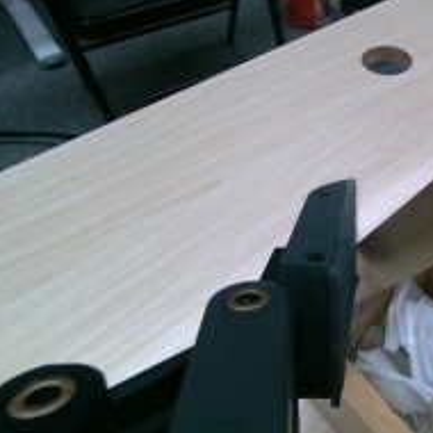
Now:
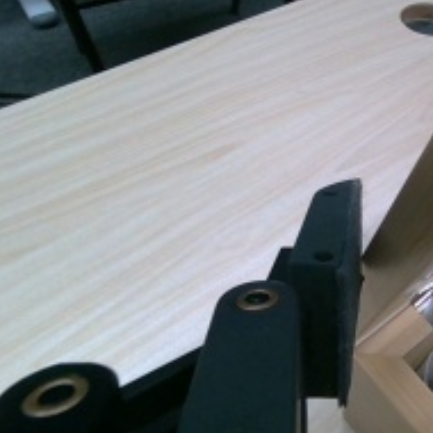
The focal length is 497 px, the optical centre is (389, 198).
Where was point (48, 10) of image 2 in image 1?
[56, 51]
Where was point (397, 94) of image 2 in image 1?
[356, 129]
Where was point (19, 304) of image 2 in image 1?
[50, 317]
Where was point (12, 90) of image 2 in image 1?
[25, 128]
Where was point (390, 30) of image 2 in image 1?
[352, 73]
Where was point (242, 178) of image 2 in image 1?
[225, 208]
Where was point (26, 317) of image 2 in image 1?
[56, 327]
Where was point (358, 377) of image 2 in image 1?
hidden
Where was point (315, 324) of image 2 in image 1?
on the gripper
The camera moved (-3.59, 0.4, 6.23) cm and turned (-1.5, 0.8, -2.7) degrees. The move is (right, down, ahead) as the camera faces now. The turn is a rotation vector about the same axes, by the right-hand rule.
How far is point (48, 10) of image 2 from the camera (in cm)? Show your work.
Match in image 1: (56, 51)
Lens distortion: too large to triangulate
Depth ≈ 134.0 cm
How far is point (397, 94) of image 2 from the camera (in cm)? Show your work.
Match in image 1: (356, 129)
Lens distortion: small
With the camera's turn undone = (356, 129) rotated by (1.5, -0.8, 2.7) degrees = (352, 114)
Parallax in x = 352 - 397 = -45 px
Pixels from centre = 352 - 389 = -37 px
Depth = (focal length · move right - pixels from centre · move ahead) / parallax = (497 · (-3.59) - (-37) · 6.23) / (-45) = (-1784.23 - (-230.51)) / (-45) = -1553.72 / (-45) = 34.5 cm
